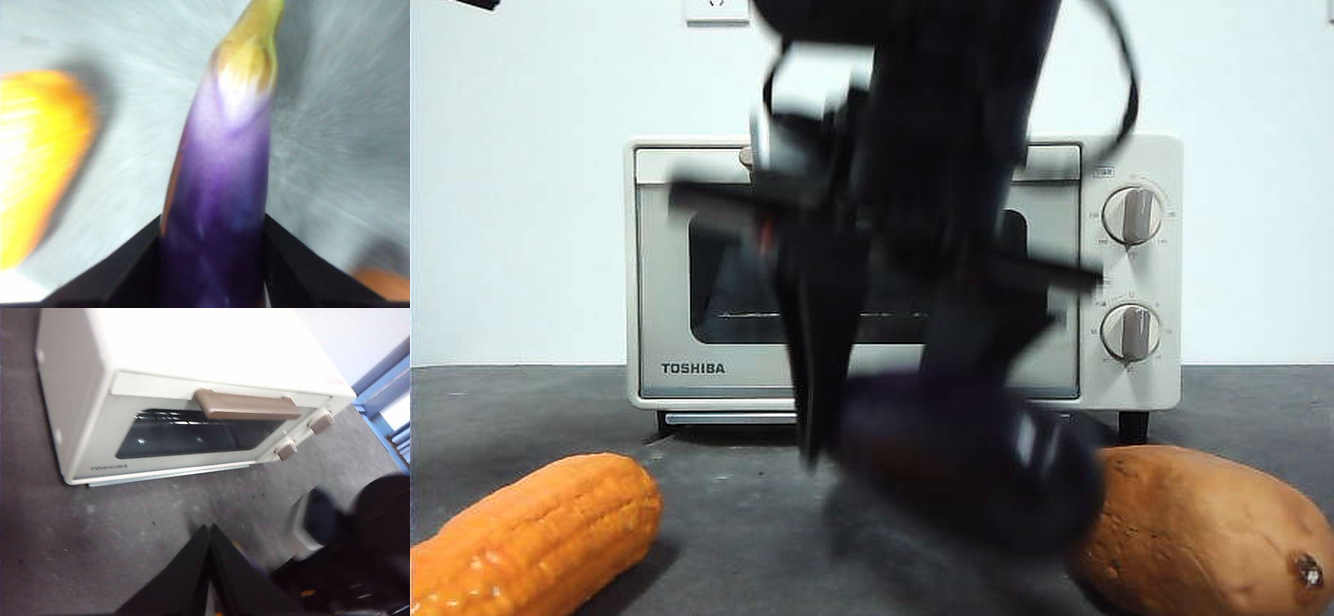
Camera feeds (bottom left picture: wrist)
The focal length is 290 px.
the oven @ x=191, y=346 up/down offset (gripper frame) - Up: 0.08 m.
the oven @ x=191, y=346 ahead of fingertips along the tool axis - 0.18 m.
